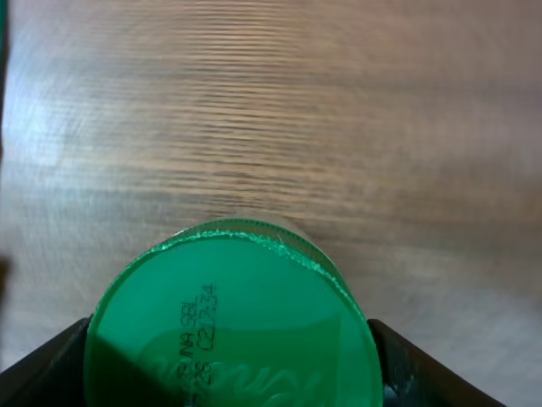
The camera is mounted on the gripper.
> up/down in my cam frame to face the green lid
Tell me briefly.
Nudge it up.
